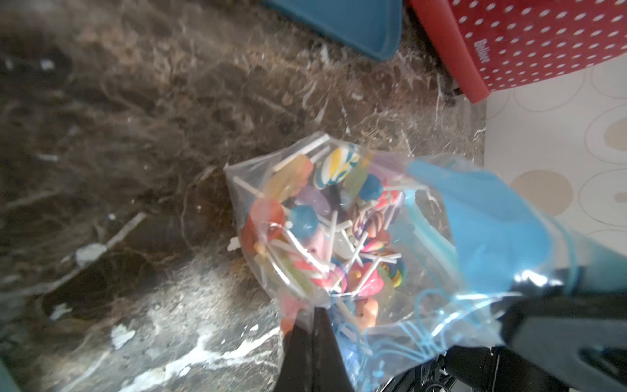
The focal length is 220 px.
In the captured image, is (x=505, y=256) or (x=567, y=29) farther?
(x=567, y=29)

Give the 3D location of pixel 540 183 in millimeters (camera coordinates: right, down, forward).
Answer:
(522, -27, 496)

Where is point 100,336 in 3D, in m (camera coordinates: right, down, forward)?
(-0.093, 0.058, 0.097)

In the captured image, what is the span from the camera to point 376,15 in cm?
20.7

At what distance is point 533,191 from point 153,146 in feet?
2.344

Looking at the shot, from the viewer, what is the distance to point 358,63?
0.657 feet

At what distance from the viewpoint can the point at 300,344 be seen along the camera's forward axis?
73 millimetres

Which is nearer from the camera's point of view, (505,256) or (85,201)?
(505,256)

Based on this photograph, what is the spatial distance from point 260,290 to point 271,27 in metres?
0.161

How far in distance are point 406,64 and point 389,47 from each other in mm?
54

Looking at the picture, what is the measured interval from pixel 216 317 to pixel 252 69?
142mm

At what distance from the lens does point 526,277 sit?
0.061 metres

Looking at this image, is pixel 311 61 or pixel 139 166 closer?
pixel 139 166

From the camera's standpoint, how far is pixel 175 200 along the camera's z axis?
11.2 cm

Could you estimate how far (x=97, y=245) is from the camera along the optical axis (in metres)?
0.095

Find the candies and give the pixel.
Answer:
[319,224]

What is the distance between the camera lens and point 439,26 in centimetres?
24.4

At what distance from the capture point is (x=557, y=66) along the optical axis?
0.279 m
